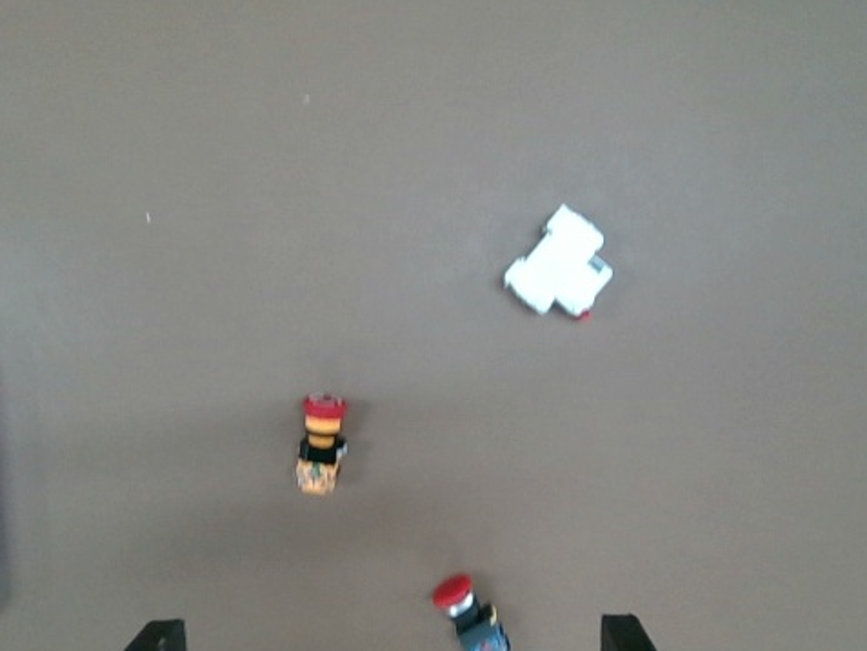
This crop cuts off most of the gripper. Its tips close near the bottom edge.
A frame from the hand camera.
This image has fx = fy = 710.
How far off are the gripper fingertips from the white moulded plastic breaker block?
[A] 0.435m
[B] 0.240m
A
